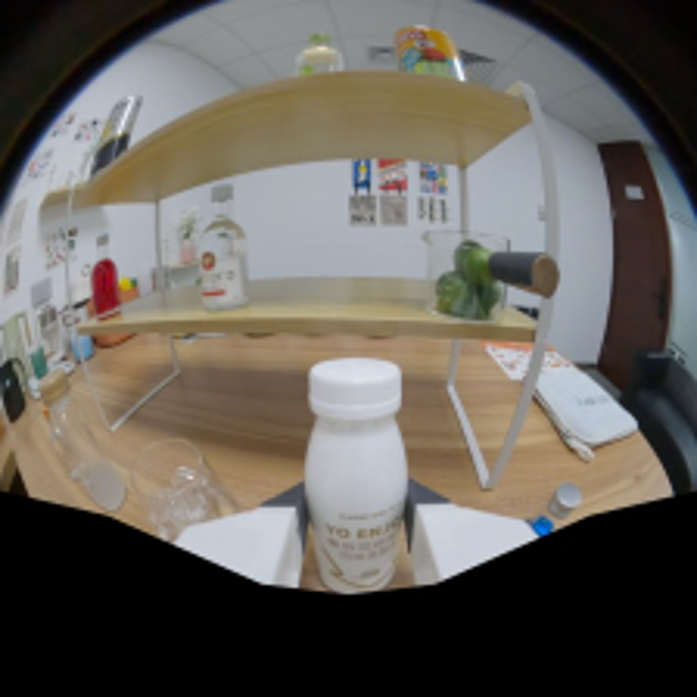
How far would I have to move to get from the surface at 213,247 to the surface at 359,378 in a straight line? roughly 15.2 cm
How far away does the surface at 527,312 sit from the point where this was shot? Approximately 56.2 cm.
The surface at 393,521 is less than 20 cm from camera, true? yes
